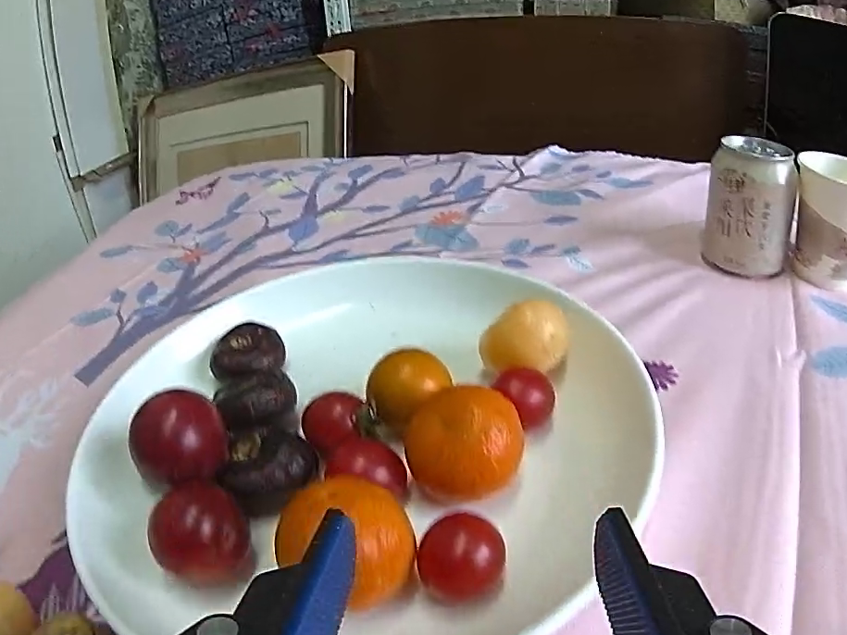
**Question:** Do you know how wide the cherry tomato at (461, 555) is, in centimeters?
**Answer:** Approximately 2.8 centimetres.

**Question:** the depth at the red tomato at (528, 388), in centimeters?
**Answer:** Approximately 23.7 centimetres.

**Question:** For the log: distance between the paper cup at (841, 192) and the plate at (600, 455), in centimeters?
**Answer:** Approximately 25.0 centimetres.

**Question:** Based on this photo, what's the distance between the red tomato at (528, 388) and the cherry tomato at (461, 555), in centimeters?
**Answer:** Approximately 8.6 centimetres.

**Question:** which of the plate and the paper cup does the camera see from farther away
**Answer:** The paper cup.

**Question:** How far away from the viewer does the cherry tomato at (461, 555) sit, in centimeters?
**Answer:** Approximately 17.4 centimetres.

